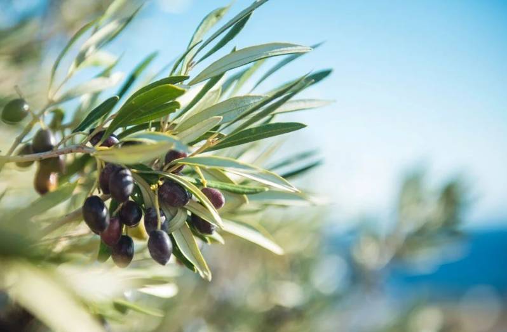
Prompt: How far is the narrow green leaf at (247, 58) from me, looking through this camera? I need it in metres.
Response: Its depth is about 0.434 m.

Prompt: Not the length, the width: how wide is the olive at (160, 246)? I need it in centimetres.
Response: It's about 1.3 cm across.

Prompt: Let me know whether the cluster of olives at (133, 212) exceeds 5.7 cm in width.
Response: yes

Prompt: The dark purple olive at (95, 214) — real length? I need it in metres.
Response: Estimated 0.019 m.

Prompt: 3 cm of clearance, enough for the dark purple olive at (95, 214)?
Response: yes

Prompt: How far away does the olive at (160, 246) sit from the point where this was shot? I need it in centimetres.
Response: Its depth is about 40.3 cm.

